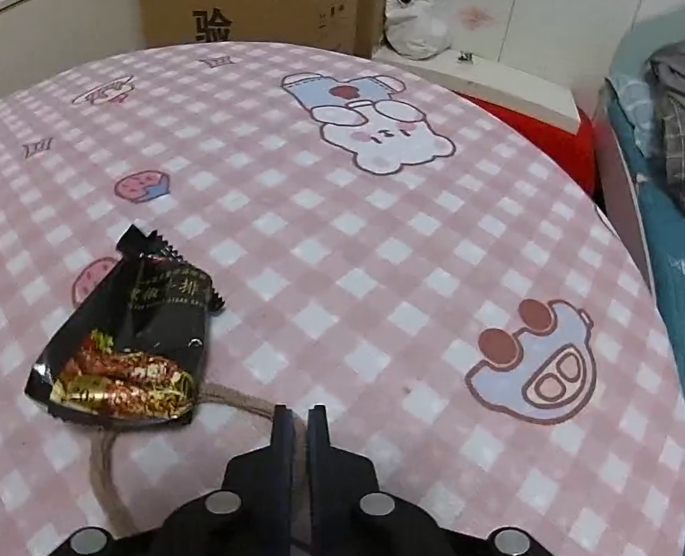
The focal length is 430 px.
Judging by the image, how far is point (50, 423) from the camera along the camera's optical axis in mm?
115

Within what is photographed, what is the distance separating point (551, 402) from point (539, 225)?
98 mm

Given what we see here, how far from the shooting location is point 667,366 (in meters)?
0.15

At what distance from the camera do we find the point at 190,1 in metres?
0.80

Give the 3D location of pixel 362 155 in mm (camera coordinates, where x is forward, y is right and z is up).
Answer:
(226, 12, 66)

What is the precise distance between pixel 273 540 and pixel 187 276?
10.0 cm

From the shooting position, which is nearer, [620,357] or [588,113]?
[620,357]

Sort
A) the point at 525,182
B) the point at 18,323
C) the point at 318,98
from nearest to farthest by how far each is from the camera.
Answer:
the point at 18,323, the point at 525,182, the point at 318,98

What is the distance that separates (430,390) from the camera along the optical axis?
0.14 metres

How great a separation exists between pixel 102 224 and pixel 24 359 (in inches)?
2.97

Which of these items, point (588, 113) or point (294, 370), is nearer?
point (294, 370)

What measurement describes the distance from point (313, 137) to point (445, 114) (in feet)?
0.32

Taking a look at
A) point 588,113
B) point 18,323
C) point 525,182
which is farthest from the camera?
point 588,113

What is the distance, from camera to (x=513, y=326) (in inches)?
6.26

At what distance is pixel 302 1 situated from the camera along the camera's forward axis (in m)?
0.75

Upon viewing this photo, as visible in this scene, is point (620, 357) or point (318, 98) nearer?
point (620, 357)

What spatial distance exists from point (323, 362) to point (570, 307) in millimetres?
109

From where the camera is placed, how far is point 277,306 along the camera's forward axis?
156mm

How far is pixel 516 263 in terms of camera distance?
0.597 feet

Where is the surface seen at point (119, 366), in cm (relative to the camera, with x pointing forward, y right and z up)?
(11.5, -6.6, -2.6)

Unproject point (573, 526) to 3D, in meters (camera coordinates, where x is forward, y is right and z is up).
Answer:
(0.108, 0.077, -0.077)

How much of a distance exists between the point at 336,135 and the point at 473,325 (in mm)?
139

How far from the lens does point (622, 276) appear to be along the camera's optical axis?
0.18 metres
